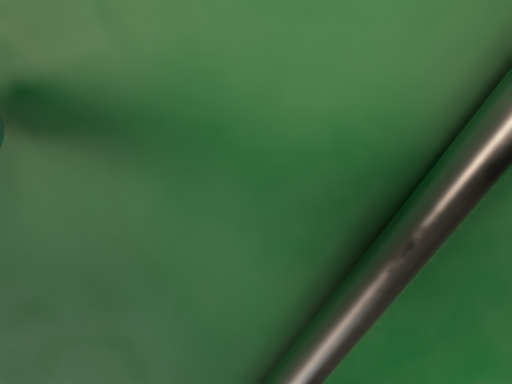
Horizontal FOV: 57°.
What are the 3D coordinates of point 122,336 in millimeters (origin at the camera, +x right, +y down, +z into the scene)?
(-47, 51, 168)

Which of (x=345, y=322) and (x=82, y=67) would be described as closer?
(x=82, y=67)

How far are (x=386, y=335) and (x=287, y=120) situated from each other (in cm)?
8.7

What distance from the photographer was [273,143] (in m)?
0.13

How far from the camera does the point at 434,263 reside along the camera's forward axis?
0.15 meters

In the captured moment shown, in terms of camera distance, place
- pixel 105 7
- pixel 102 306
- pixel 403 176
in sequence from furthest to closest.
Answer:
pixel 102 306
pixel 403 176
pixel 105 7

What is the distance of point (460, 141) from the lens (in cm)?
12.6

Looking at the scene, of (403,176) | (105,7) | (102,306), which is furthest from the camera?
(102,306)

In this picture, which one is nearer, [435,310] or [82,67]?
[82,67]

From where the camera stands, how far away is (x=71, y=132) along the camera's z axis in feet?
0.44

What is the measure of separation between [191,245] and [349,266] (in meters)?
0.05

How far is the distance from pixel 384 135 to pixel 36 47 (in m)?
0.10

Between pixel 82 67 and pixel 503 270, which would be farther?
pixel 503 270

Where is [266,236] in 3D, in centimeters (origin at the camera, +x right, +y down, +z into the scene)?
(0.3, 1.4, 14.9)

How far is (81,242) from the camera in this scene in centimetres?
15.0

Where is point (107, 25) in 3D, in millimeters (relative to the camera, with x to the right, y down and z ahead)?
(-38, -42, 120)

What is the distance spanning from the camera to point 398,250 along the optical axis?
0.13 metres

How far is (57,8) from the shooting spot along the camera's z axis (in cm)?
11.8

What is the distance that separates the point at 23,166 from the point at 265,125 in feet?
0.24

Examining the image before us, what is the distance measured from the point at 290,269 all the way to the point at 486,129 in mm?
72

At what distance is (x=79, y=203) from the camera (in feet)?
0.47

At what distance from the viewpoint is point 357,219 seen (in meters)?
0.15

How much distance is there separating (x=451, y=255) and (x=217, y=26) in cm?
10.1
